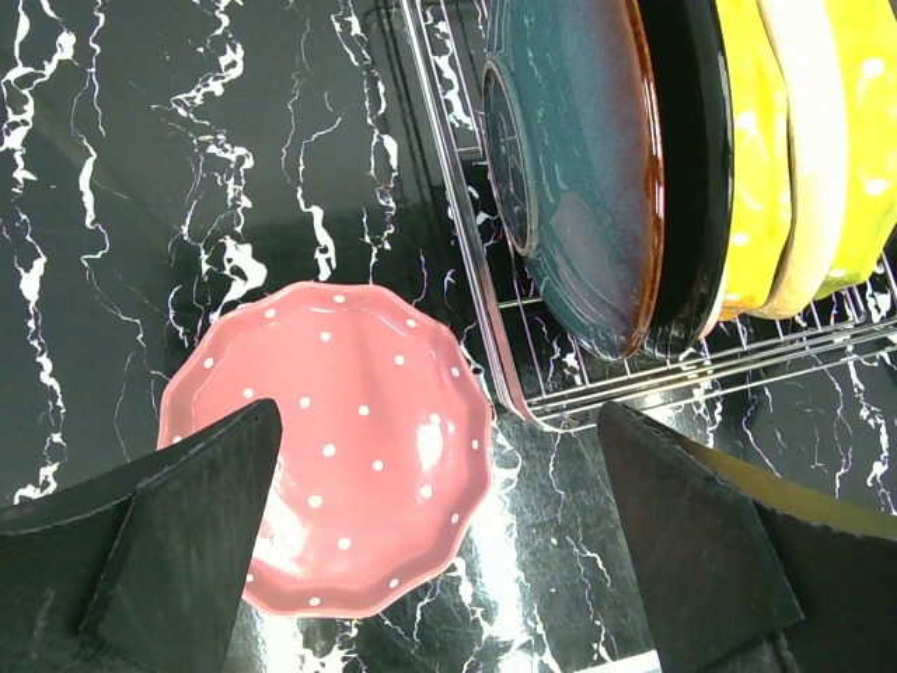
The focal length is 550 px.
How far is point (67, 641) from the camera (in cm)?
6.7
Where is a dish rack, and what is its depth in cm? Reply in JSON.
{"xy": [550, 382], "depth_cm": 37.2}
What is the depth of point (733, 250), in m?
0.235
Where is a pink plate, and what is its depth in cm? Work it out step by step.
Position in the image: (381, 477)
Opposite edges: (256, 303), (417, 586)
Apparent size = √((417 - 256)² + (586 - 303)²) = 326 px
Real size ≈ 19.3 cm
Distance = focal length · real size / apparent size = 550 · 19.3 / 326 = 32.6 cm
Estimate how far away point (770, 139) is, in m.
0.209
